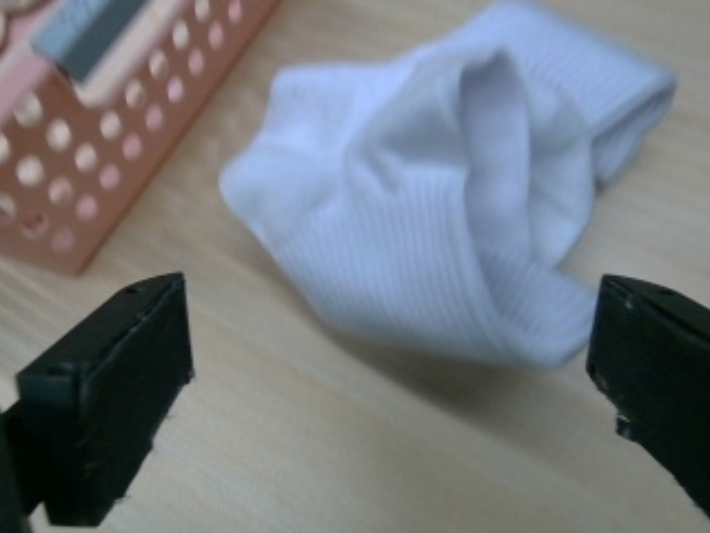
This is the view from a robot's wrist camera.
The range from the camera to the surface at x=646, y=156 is 19.2 centimetres.
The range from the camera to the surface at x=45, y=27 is 13.2 centimetres.
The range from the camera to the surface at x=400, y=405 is 17.5 centimetres.
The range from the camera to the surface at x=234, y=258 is 19.8 centimetres.
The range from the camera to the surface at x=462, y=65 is 13.2 centimetres.
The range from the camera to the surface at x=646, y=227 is 18.4 centimetres.
